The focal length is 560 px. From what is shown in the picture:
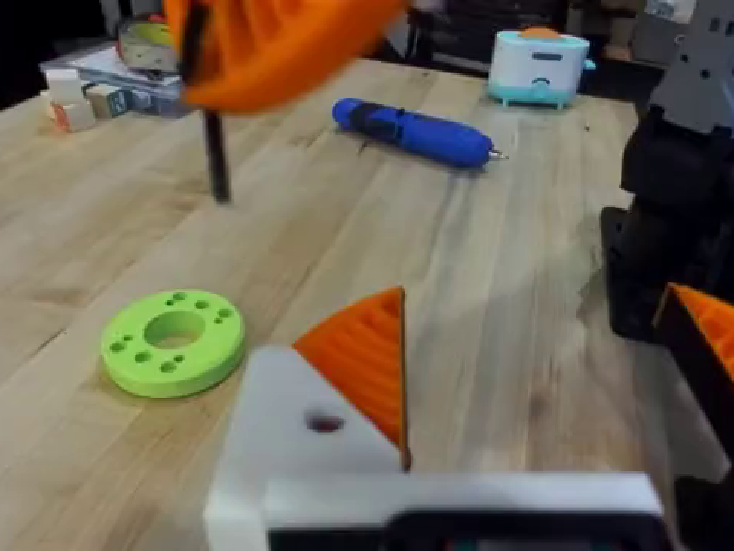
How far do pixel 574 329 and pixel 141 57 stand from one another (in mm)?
597

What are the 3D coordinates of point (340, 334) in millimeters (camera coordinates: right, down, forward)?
(-8, 18, 171)

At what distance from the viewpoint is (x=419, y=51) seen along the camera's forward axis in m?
1.82

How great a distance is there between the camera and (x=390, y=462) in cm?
12.6

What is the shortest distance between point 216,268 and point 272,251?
0.05 m

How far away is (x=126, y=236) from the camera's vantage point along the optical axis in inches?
19.34

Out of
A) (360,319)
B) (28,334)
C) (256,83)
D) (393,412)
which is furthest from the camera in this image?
(28,334)

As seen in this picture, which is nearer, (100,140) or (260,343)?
(260,343)

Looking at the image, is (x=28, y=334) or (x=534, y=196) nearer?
(x=28, y=334)

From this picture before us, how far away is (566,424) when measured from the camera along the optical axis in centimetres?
34.9

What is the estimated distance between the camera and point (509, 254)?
19.71 inches

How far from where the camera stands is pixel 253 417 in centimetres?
13.7

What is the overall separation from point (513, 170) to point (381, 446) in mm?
562

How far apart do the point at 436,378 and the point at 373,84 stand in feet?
1.96

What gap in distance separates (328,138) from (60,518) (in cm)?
49.6

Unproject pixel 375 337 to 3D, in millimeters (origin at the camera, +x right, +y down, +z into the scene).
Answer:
(3, 19, 171)

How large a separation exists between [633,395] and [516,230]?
0.690ft

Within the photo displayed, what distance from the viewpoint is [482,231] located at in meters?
0.53

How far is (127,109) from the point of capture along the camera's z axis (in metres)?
0.70

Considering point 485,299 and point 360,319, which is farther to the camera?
point 485,299

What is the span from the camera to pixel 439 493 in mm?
103

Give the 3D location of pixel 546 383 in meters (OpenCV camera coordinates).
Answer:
(0.125, 0.075, 0.378)

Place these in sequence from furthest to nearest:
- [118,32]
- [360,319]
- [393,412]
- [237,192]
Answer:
[118,32]
[237,192]
[360,319]
[393,412]
